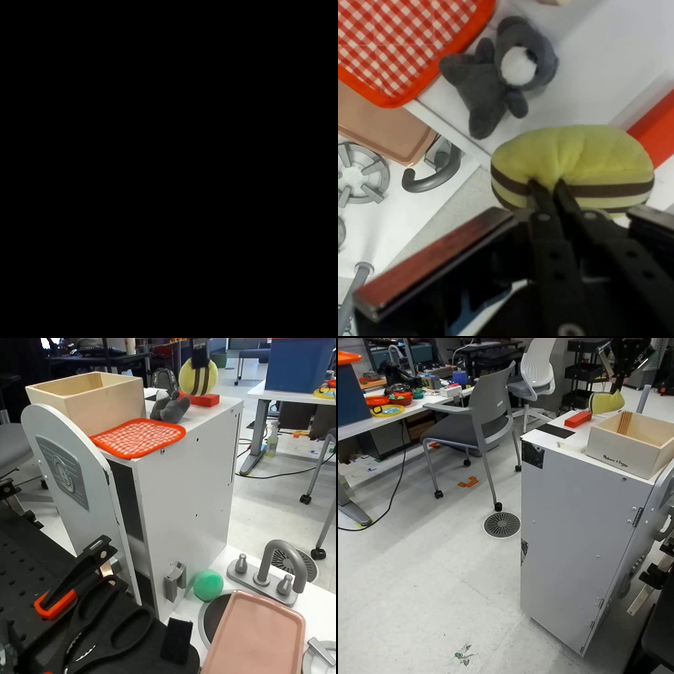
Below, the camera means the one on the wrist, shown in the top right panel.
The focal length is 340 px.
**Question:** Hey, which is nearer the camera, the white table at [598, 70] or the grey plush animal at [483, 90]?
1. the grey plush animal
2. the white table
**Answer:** 1

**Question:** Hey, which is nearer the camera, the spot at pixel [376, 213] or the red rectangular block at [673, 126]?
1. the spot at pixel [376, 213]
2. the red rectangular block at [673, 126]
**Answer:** 2

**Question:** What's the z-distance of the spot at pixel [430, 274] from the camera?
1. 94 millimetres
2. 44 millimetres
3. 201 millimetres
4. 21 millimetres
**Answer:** 1

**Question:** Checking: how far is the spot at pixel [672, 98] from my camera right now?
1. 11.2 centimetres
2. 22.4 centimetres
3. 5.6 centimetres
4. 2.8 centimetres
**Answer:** 2

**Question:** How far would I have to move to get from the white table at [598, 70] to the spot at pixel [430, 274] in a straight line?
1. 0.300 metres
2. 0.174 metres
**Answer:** 2

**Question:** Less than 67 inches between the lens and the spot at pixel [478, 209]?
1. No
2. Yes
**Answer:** 2

